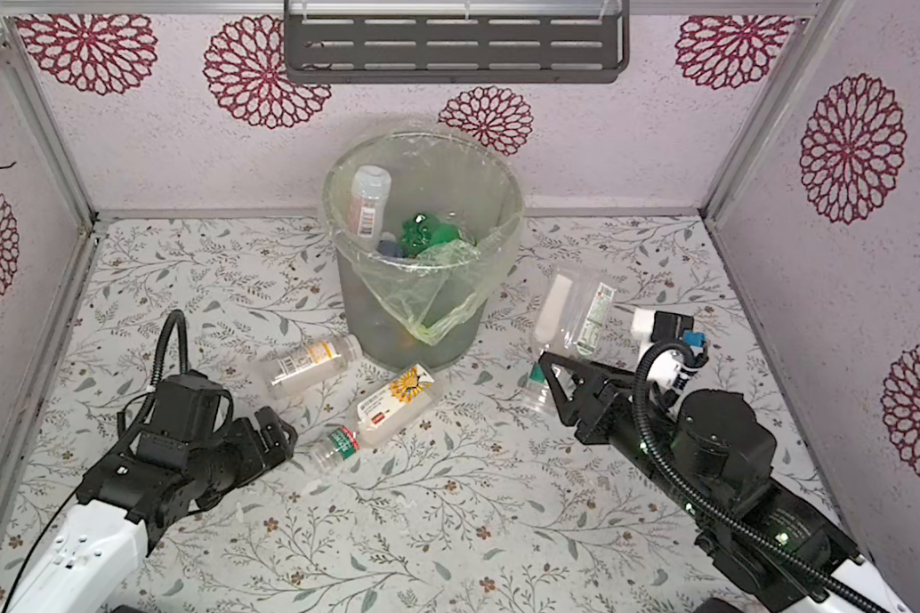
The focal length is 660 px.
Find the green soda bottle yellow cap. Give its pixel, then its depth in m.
(419, 231), 0.889 m
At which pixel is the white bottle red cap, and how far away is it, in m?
(369, 194), 0.917 m
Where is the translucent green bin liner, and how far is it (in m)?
(425, 216), 0.900 m
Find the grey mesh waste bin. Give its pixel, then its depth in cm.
(423, 223), 89.7 cm
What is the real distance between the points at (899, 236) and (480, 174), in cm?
54.4
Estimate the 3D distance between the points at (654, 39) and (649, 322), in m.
0.594
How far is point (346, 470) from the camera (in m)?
0.917
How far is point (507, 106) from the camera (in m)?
1.118
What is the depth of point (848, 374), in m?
0.945
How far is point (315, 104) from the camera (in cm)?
110.6
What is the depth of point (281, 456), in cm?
73.9
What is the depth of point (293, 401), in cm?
98.6
